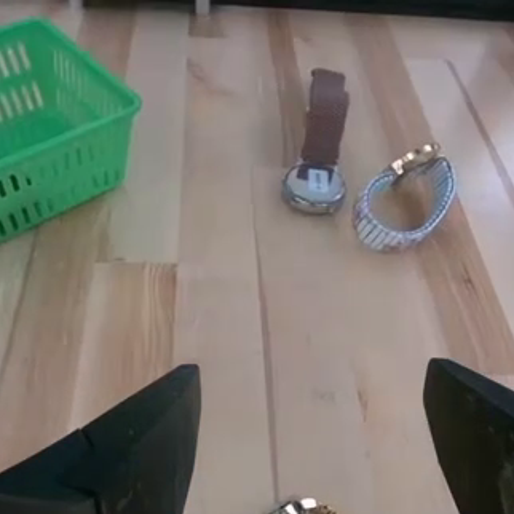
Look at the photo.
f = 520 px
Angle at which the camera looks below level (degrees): 50
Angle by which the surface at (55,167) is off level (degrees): 81
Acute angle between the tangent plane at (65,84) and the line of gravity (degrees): 12
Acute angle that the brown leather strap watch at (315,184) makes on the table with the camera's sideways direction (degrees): 86
